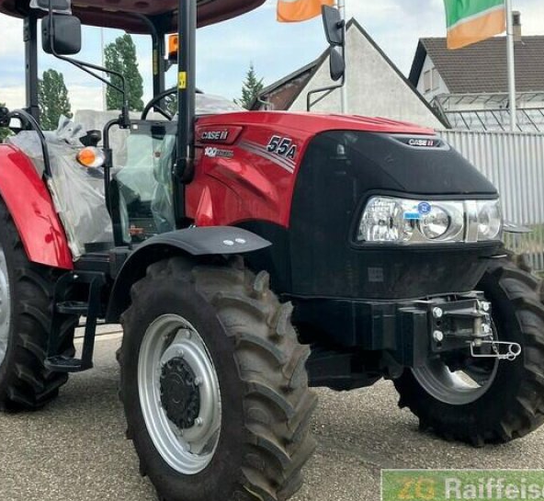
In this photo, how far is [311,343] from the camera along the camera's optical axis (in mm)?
3479

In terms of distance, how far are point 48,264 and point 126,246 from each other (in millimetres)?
441

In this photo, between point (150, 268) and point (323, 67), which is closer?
point (150, 268)

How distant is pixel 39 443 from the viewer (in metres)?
3.99

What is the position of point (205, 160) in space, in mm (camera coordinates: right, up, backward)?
(-313, 423, -3646)

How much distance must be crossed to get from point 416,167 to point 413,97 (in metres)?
25.8

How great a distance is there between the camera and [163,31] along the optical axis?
4.98m

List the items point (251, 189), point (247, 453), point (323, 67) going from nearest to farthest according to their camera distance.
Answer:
point (247, 453), point (251, 189), point (323, 67)

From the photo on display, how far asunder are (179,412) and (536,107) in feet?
88.3

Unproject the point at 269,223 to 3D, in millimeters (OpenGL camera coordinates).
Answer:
(-10, 114, -3338)

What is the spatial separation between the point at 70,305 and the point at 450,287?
208 centimetres

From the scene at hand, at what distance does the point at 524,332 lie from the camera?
3674mm

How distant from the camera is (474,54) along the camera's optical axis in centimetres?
3392

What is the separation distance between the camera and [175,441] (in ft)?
10.5

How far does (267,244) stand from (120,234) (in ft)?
4.65

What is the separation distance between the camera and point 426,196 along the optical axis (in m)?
3.13

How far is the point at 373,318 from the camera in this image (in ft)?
10.2

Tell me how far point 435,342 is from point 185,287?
1.01 meters

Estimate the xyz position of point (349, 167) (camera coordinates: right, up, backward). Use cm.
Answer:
(31, 33, -315)

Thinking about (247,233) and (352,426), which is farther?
(352,426)

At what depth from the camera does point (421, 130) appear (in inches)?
136

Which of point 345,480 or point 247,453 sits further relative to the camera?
point 345,480

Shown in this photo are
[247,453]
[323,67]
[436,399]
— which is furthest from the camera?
[323,67]
